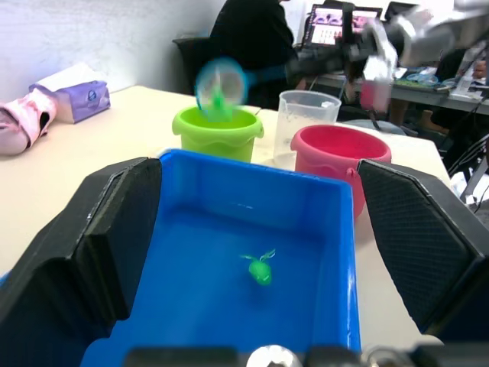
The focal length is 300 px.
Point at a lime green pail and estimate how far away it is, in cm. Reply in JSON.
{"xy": [228, 139], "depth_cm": 33.8}
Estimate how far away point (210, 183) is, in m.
0.31
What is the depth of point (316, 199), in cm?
28.0
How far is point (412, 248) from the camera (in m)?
0.07
